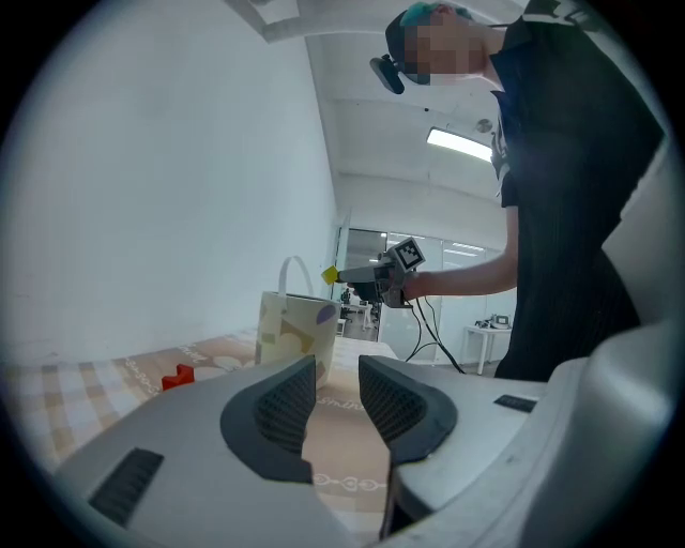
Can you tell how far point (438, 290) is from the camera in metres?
0.346 m
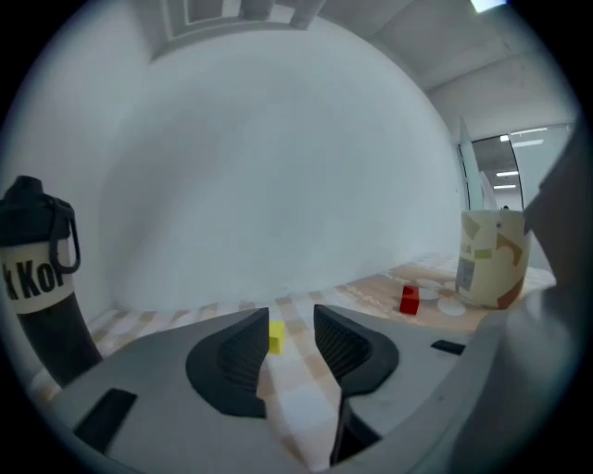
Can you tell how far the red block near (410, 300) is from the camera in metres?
0.187 m
